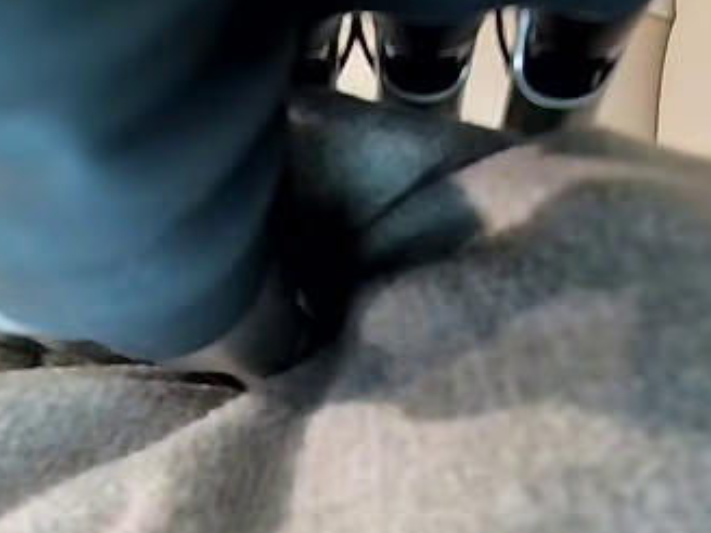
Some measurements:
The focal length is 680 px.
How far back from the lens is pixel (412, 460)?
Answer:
8.1 cm
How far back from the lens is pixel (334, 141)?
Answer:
9.6 cm
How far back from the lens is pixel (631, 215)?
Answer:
8.9 cm
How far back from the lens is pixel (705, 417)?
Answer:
7.5 cm
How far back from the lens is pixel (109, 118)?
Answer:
5.3 cm
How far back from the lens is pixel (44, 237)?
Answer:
6.0 cm
